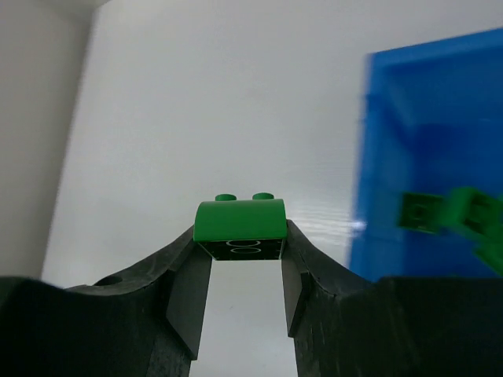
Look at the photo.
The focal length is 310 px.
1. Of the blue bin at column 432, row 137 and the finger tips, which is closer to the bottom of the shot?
the finger tips
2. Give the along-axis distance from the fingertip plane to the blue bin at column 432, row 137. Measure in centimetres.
12.9 cm
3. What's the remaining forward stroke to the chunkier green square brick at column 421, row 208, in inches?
2.7 in
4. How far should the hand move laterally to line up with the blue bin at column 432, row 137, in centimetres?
right: 16.0 cm
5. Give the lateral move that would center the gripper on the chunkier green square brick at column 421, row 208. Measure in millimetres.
right: 139 mm
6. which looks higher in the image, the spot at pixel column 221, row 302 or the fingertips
the fingertips
